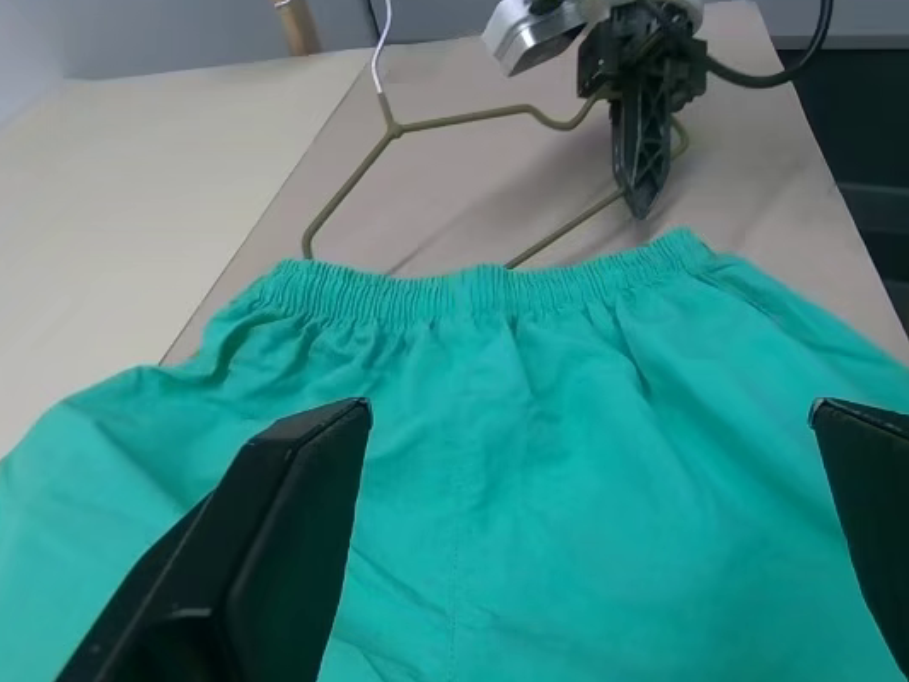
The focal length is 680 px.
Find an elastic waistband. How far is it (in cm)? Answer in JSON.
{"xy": [319, 290], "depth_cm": 34.1}
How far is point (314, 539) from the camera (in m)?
0.08
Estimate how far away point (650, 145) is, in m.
0.38
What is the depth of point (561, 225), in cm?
41.1
